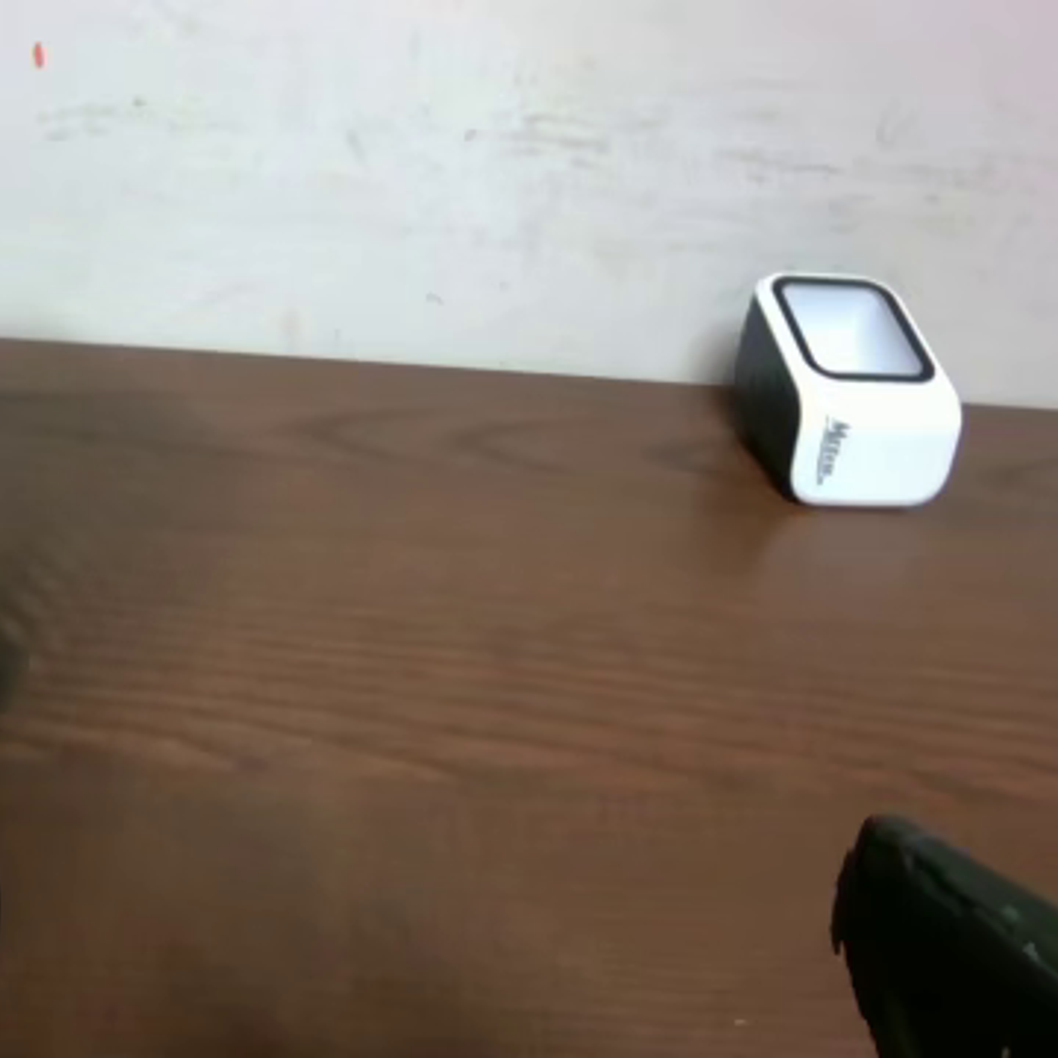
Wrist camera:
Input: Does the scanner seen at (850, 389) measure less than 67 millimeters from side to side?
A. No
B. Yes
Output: A
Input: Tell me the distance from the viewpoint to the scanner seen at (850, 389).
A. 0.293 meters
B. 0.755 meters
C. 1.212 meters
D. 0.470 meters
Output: D
